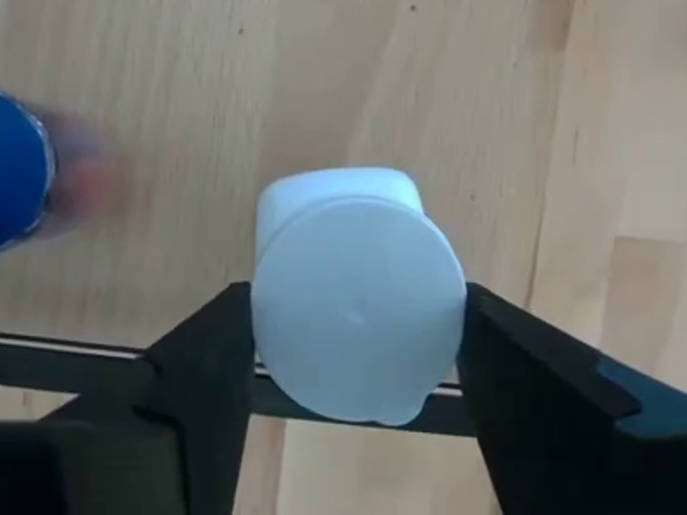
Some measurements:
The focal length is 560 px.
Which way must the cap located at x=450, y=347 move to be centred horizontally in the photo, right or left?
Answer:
Left
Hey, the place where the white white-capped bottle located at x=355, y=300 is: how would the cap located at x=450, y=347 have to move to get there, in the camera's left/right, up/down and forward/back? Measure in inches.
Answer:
Left: 0.7 inches, up: 0.3 inches, back: 0.1 inches
